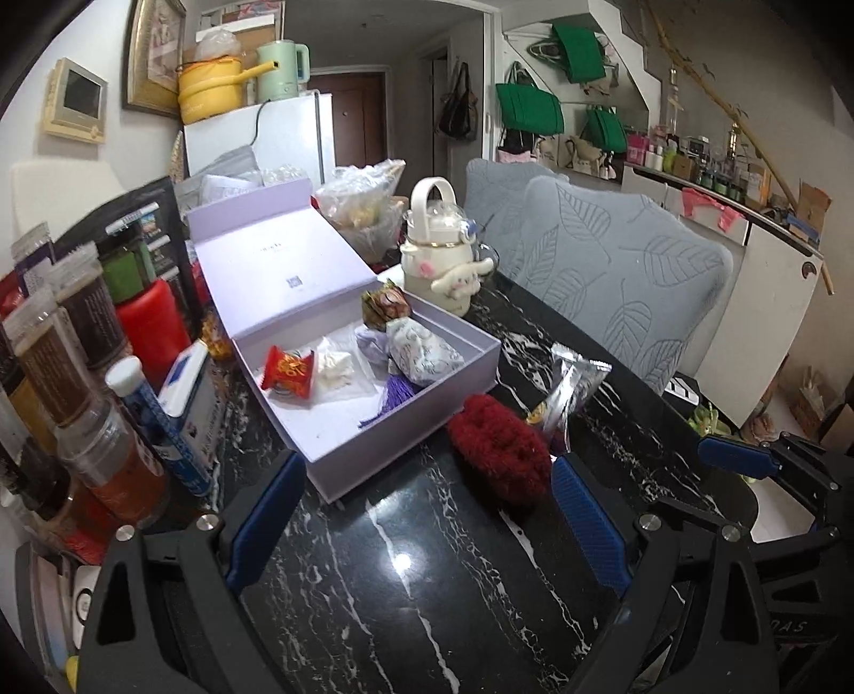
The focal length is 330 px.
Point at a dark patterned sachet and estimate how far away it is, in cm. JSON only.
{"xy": [385, 303], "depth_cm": 36.9}
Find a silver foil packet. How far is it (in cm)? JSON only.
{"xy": [574, 382], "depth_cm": 27.8}
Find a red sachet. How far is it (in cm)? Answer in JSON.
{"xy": [288, 369], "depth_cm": 32.1}
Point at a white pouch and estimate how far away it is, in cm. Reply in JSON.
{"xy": [333, 369], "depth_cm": 34.3}
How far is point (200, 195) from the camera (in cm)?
49.5
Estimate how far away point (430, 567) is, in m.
0.207
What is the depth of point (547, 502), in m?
0.246
